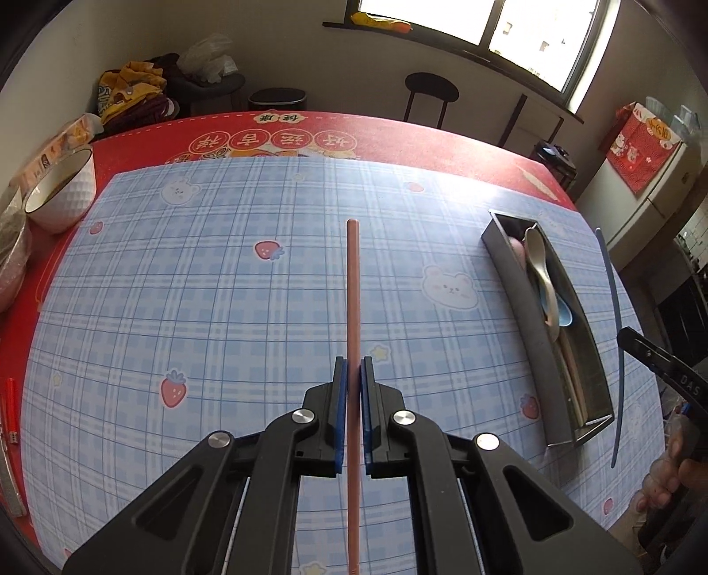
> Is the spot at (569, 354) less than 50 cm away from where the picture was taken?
yes
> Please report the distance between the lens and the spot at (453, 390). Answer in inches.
8.3 in
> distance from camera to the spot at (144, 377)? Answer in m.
0.171 m
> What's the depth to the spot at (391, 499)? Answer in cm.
15.7 cm
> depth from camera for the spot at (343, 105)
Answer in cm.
101.6 cm
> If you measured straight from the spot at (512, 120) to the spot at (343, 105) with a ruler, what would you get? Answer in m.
0.912 m
